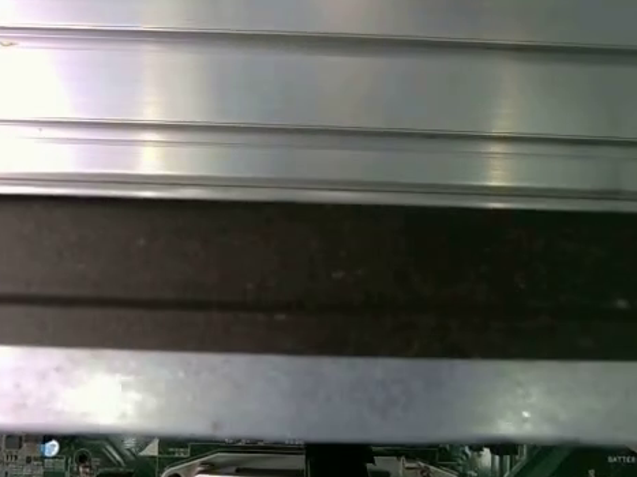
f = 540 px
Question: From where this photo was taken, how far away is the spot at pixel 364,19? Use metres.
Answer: Approximately 0.231m.

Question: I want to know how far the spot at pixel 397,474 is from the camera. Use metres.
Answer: Approximately 0.185m.

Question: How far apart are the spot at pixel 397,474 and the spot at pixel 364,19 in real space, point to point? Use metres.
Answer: Approximately 0.181m.

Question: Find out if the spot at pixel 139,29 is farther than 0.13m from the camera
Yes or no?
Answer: Yes.

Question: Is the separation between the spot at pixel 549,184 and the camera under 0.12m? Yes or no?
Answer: No.

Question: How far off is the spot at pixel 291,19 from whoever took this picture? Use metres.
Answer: Approximately 0.230m.

